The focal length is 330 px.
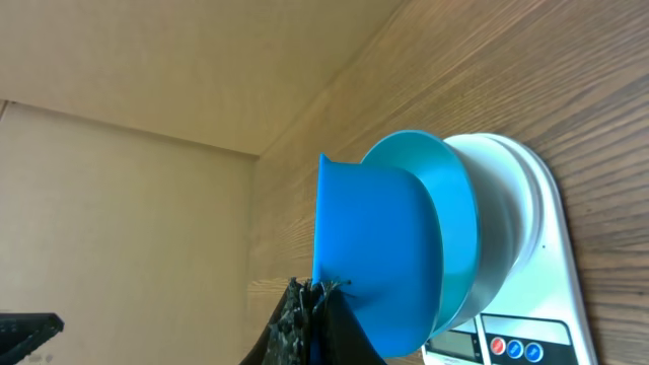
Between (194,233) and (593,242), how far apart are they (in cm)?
84.2

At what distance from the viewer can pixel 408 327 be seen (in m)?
0.098

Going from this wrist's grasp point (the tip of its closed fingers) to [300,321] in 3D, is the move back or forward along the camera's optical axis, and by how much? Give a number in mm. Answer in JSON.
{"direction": "back", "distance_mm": 27}

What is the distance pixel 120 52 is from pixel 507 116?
624 mm

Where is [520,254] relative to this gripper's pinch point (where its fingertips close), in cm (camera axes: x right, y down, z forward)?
(14.5, 1.9, 14.3)

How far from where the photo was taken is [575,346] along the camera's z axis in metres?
0.216

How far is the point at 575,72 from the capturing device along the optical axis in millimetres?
258

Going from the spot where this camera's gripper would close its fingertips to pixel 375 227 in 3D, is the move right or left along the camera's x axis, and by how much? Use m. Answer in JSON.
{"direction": "right", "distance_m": 0.017}

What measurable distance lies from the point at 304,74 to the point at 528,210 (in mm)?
493

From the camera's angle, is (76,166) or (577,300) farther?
(76,166)

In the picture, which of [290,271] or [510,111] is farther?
[290,271]

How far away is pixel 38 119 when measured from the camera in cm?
76.0

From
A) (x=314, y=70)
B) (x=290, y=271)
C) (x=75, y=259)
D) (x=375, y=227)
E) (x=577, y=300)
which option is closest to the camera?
(x=375, y=227)

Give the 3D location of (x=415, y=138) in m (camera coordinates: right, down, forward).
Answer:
(0.077, -0.035, 0.271)

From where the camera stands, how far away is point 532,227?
23.6 cm

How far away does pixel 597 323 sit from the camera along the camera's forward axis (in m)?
0.223

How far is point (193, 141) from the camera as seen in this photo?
912 mm

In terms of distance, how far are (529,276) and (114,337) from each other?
855 mm

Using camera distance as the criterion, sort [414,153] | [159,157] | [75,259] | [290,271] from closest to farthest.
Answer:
[414,153], [290,271], [75,259], [159,157]

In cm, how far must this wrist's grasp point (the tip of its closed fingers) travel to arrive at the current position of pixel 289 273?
61.7

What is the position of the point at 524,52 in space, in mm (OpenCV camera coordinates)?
(185, -117, 298)

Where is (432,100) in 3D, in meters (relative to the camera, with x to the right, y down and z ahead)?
(0.132, -0.095, 0.392)

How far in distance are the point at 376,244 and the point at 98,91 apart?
2.623ft

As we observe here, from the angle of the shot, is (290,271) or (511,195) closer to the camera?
(511,195)

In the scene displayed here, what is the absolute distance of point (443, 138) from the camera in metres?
0.369

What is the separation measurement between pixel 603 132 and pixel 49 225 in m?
0.963

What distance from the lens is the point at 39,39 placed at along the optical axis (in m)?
0.556
